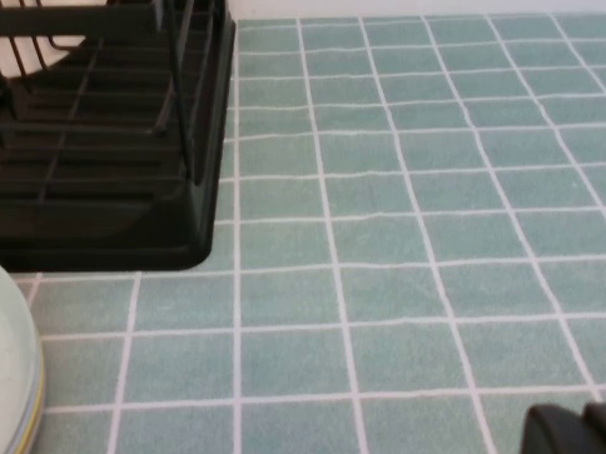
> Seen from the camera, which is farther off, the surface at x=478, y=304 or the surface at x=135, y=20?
The surface at x=478, y=304
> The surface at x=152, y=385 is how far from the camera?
32 cm
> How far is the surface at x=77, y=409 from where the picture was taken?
31 cm
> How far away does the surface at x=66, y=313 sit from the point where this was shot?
35 cm
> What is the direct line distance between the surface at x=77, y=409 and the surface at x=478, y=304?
19 cm
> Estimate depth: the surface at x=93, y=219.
36 cm
